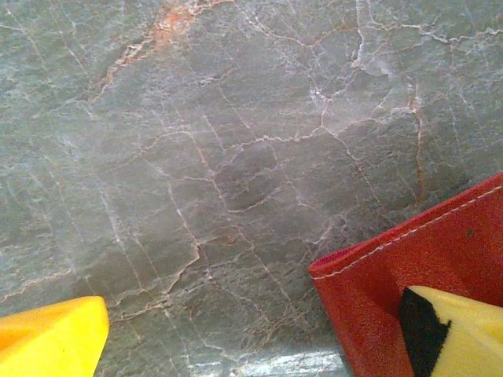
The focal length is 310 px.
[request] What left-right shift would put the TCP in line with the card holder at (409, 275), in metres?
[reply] right 0.050 metres
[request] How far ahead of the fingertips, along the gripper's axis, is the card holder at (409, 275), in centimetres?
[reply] 0.7 centimetres
